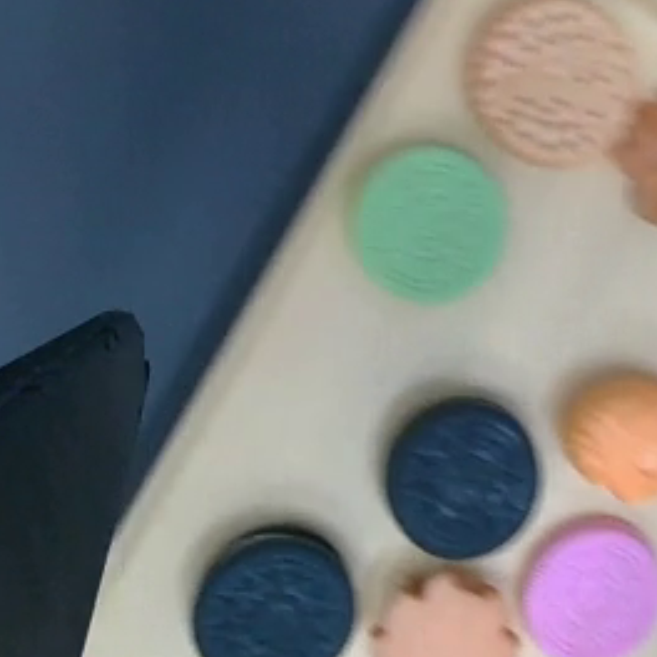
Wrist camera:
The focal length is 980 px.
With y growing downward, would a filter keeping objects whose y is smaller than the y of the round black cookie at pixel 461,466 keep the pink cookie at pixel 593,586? No.
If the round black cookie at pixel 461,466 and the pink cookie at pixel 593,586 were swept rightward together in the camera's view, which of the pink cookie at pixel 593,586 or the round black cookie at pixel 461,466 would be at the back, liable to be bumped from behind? The round black cookie.
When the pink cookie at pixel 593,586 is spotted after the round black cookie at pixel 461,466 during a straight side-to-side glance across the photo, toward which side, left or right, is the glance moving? Right.
